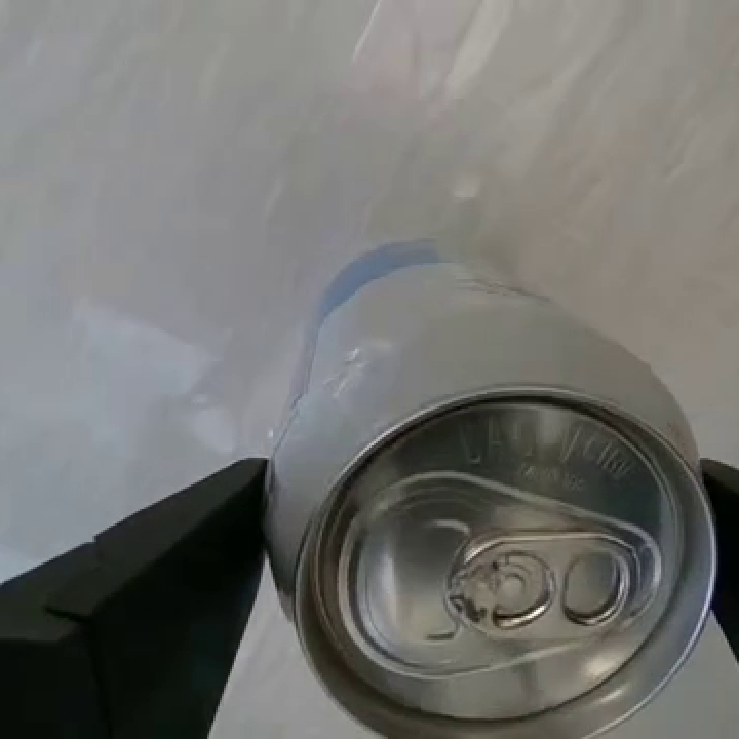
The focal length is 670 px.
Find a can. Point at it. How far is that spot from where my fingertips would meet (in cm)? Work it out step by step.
Where the fingertips would meet: at (487, 492), depth ~ 11.0 cm
Can: at (491, 545), depth ~ 8.7 cm
Forward = object depth - fingertip depth = 8.7 - 11.0 = -2.3 cm
Right of the fingertips ~ -0.1 cm
Down from the fingertips ~ 0.3 cm
Total distance = sqrt(forward**2 + right**2 + down**2) = sqrt((-2.3)**2 + (-0.1)**2 + 0.3**2) = 2.3 cm
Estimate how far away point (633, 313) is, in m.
0.21
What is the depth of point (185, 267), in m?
0.18
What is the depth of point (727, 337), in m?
0.21
